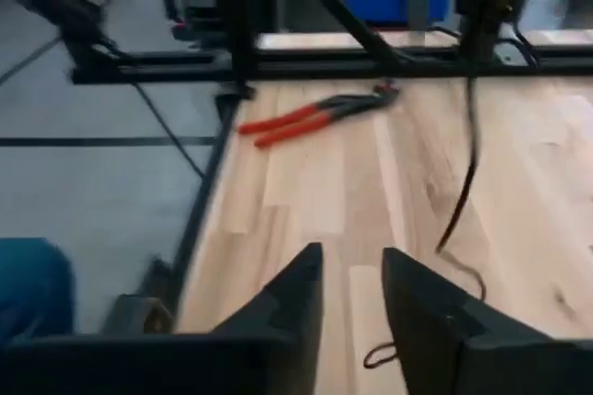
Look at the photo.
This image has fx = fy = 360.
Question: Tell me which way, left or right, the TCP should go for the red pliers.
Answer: left

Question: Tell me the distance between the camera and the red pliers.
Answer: 45.5 cm

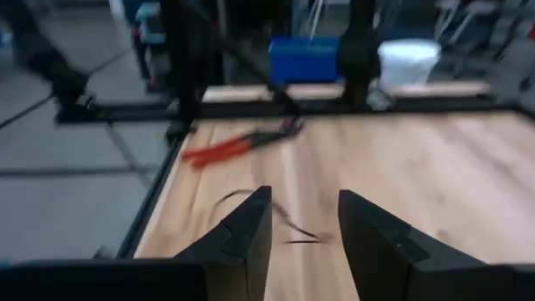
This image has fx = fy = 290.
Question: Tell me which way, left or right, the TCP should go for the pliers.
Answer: left

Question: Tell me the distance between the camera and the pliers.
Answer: 51.3 cm

